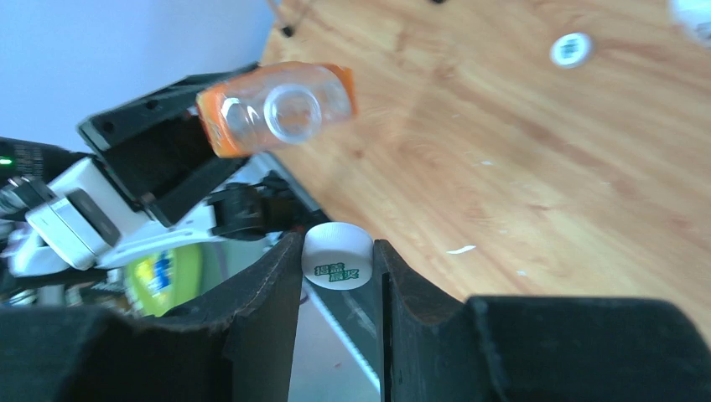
To reach the smaller bottle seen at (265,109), which vertical direction in the picture must the white cap seen at (336,257) travel?
Options: down | up

up

Can you confirm whether the smaller bottle is wider than 100 millimeters?
Options: No | Yes

No

Does sliding the smaller bottle across to the white cap seen at (336,257) bring it closer to the camera or take it farther from the camera?
Options: farther | closer

closer

